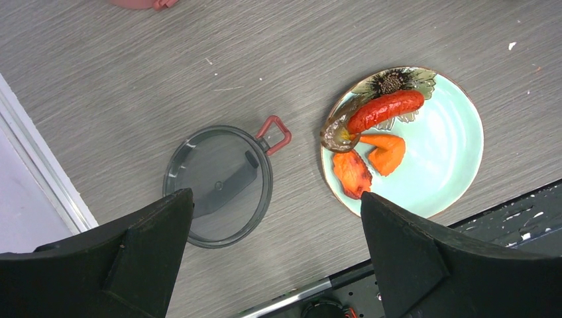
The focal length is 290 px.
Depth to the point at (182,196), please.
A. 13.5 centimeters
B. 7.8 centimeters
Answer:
A
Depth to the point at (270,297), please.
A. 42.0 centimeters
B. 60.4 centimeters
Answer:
A
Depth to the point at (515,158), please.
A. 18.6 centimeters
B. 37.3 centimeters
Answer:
B
